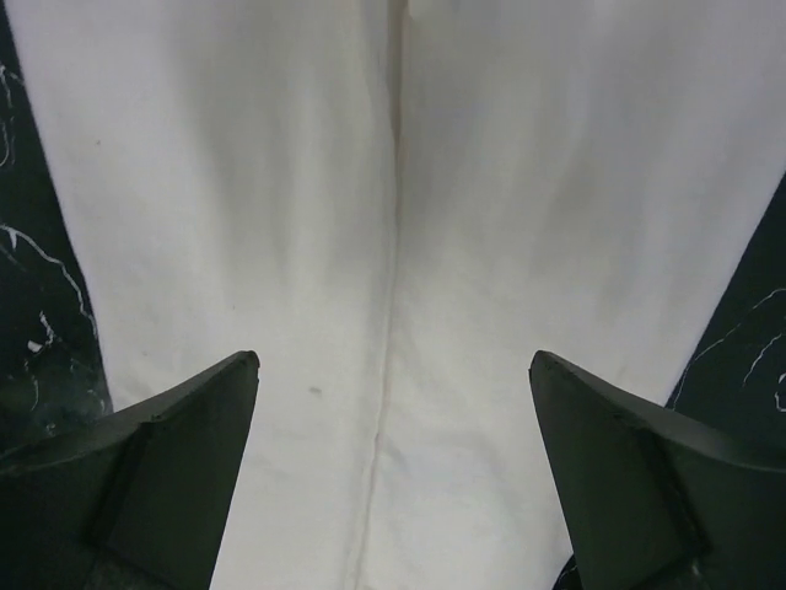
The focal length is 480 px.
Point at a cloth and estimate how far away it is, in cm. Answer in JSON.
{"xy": [366, 197], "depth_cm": 16.7}
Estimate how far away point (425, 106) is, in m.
0.15
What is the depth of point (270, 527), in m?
0.28
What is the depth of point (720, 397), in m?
0.20
